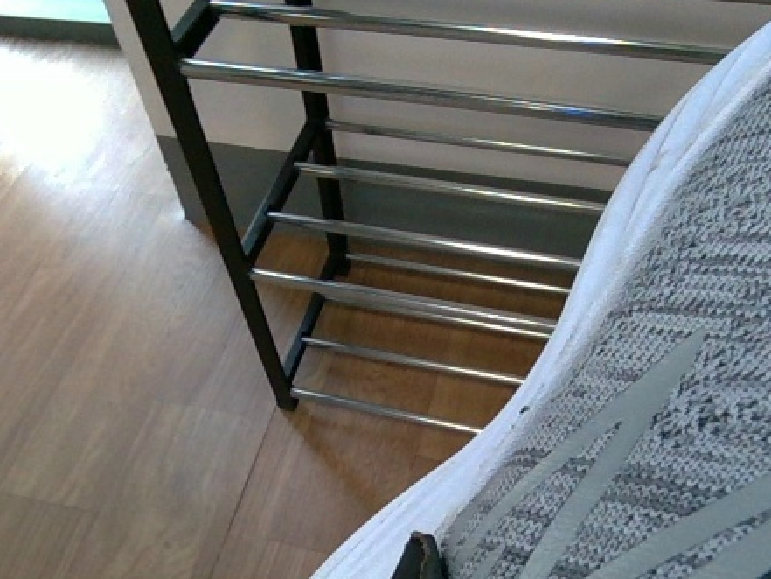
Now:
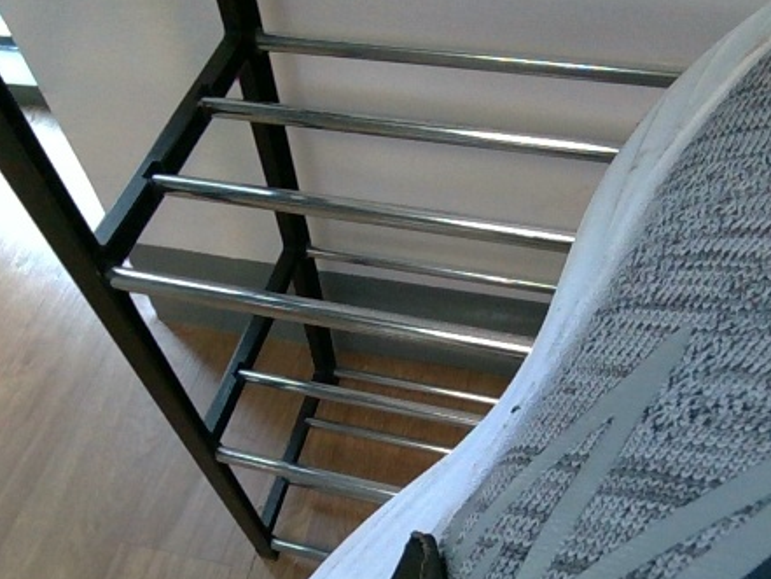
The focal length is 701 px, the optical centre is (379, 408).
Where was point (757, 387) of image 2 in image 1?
moved
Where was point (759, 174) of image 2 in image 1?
moved
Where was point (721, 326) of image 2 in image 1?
moved
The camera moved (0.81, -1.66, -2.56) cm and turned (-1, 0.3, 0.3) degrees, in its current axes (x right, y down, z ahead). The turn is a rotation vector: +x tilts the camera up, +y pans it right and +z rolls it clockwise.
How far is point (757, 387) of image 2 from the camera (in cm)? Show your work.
Match in image 1: it moved, so can't triangulate
Estimated depth ≈ 7.9 cm
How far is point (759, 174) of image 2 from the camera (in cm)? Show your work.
Match in image 1: it moved, so can't triangulate
Estimated depth ≈ 10.8 cm
